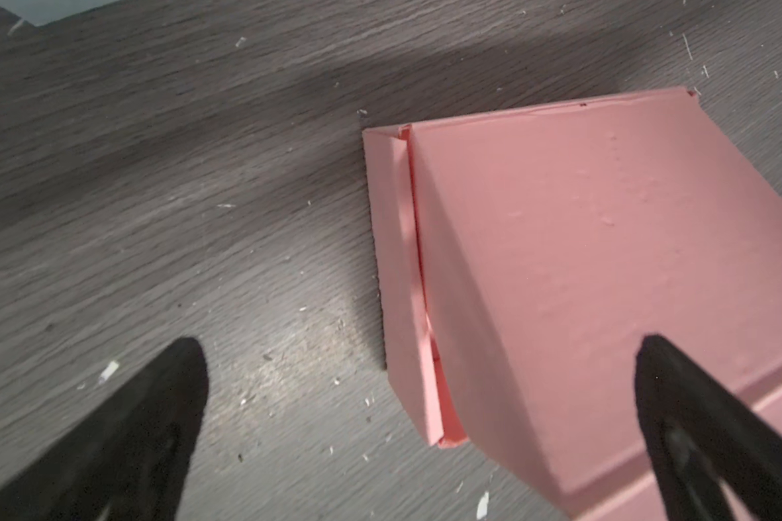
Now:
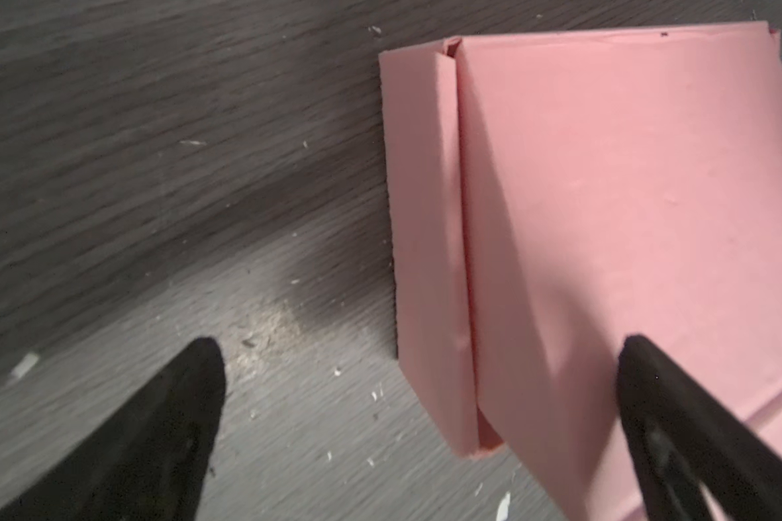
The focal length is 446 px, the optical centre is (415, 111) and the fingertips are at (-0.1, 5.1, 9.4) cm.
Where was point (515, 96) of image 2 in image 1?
[458, 159]
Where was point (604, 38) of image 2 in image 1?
[530, 112]
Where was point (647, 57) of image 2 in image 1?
[570, 122]
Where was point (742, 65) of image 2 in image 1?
[664, 120]
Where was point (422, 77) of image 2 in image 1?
[385, 152]
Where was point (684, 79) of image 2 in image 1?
[608, 134]
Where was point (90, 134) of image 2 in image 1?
[155, 203]
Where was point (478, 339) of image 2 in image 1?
[436, 345]
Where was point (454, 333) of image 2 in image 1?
[418, 343]
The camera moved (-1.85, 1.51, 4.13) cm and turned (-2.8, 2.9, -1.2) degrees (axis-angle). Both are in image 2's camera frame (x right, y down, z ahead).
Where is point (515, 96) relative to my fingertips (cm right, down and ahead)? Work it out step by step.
In image 1: (458, 159)
Lens distortion: small
With the camera's turn undone = (458, 159) rotated by (2.8, -2.9, 1.2) degrees = (434, 138)
Disparity in x = 434 - 515 = -81 px
Pixels from centre = 434 - 415 = 19 px
Depth = (focal length · move right - pixels from centre · move ahead) / disparity = (446 · (-1.85) - 19 · 4.13) / (-81) = (-825.1 - 78.47) / (-81) = -903.57 / (-81) = 11.2 cm
Right of the camera = (x - centre x) · depth / focal length = (515 - 415) · 11.2 / 446 = 2.5 cm
Down from the camera = (y - centre y) · depth / focal length = (96 - 111) · 11.2 / 446 = -0.4 cm
Offset = (right, down, depth) - fingertips = (2.5, -0.4, 11.2) - (-0.1, 5.1, 9.4) = (2.6, -5.5, 1.8) cm
Between the fingers? no
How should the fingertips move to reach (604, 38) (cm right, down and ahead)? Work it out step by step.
In image 1: (530, 112)
Lens distortion: small
With the camera's turn undone = (530, 112) rotated by (2.8, -2.9, 1.2) degrees = (506, 92)
Disparity in x = 506 - 604 = -98 px
Pixels from centre = 506 - 415 = 91 px
Depth = (focal length · move right - pixels from centre · move ahead) / disparity = (446 · (-1.85) - 91 · 4.13) / (-98) = (-825.1 - 375.83) / (-98) = -1200.93 / (-98) = 12.3 cm
Right of the camera = (x - centre x) · depth / focal length = (604 - 415) · 12.3 / 446 = 5.2 cm
Down from the camera = (y - centre y) · depth / focal length = (38 - 111) · 12.3 / 446 = -2.0 cm
Offset = (right, down, depth) - fingertips = (5.2, -2.0, 12.3) - (-0.1, 5.1, 9.4) = (5.3, -7.1, 2.9) cm
Between the fingers? no
